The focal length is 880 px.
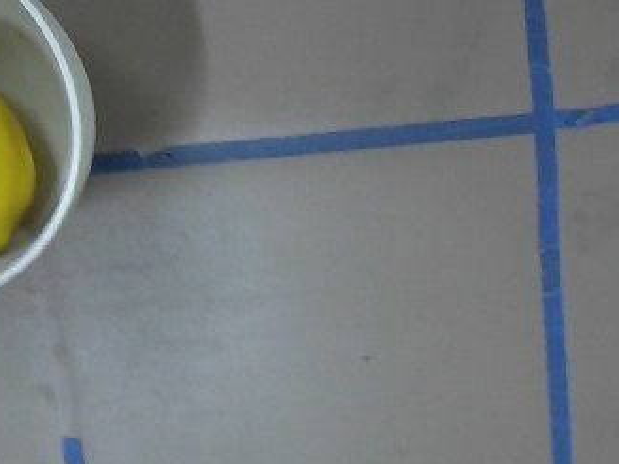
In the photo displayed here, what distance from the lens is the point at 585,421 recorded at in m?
0.42

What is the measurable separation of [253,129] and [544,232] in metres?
0.14

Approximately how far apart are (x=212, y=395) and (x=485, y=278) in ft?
0.48

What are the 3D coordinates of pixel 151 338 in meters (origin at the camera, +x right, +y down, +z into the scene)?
(-0.076, 0.052, 0.442)

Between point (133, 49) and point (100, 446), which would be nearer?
point (133, 49)

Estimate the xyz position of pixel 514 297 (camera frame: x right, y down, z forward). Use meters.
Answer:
(0.098, 0.032, 0.416)

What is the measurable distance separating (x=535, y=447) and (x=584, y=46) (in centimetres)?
19.9

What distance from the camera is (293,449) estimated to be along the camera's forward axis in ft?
1.47

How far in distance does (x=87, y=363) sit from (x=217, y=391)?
65 millimetres

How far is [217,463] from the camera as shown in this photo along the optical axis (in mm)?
453

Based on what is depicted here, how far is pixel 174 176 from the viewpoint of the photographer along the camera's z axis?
1.390ft

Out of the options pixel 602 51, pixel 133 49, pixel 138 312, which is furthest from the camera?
pixel 138 312

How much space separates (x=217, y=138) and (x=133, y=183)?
0.05 meters

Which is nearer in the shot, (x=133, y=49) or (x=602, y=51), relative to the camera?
(x=602, y=51)

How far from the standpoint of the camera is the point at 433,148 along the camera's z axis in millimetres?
405

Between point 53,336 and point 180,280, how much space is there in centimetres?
6.9

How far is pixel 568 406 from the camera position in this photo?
0.42m

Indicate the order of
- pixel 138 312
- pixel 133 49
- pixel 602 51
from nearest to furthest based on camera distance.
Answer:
pixel 602 51 < pixel 133 49 < pixel 138 312

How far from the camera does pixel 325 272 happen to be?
1.392 feet

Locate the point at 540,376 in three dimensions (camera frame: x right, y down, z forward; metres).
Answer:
(0.113, 0.071, 0.423)

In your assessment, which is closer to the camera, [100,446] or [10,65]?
[10,65]

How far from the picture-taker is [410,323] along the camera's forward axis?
0.42 m

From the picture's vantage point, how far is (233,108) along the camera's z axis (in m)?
0.41
